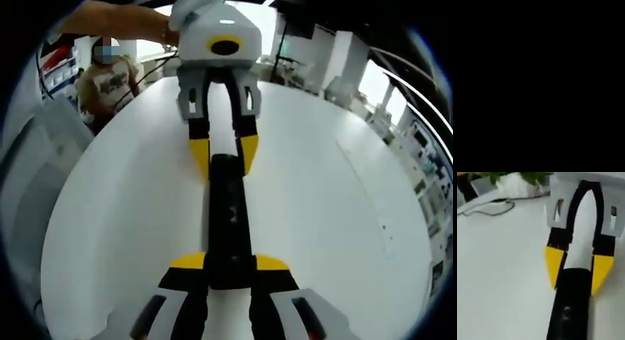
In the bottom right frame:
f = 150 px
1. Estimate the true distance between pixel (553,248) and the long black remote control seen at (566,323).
From pixel (553,248) to the long black remote control seen at (566,323) it is 0.078 meters.
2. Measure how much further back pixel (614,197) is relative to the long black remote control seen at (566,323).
The offset in depth of pixel (614,197) relative to the long black remote control seen at (566,323) is 0.023 meters.
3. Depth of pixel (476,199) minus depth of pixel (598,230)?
Depth-wise, pixel (476,199) exceeds pixel (598,230) by 0.776 meters.
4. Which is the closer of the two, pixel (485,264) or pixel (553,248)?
Between pixel (485,264) and pixel (553,248), the one that comes first in depth is pixel (553,248).
